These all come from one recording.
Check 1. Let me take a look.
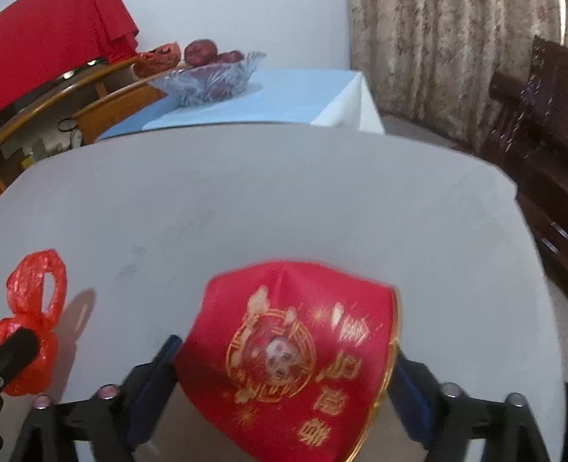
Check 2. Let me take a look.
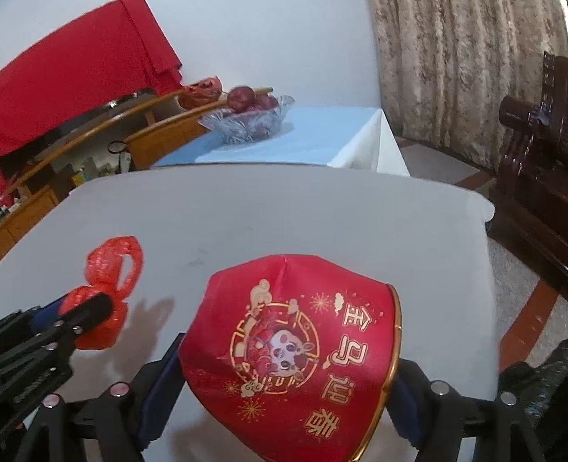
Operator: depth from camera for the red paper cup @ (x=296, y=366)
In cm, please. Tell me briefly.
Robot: Approximately 8.3cm.
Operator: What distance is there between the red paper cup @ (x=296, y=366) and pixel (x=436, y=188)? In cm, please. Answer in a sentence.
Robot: My estimate is 36.5cm.
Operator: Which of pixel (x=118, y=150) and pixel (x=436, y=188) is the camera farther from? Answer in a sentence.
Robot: Pixel (x=118, y=150) is deeper.
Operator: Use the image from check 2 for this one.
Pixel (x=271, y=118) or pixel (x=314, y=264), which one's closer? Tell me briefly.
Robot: Pixel (x=314, y=264).
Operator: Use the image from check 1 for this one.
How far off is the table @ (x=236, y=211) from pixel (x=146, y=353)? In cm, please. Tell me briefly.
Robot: Estimated: 12.4cm.
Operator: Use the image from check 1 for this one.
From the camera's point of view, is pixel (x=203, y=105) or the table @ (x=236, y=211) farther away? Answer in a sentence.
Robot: I'd go with pixel (x=203, y=105).
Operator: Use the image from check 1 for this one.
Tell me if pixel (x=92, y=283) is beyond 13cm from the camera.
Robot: yes
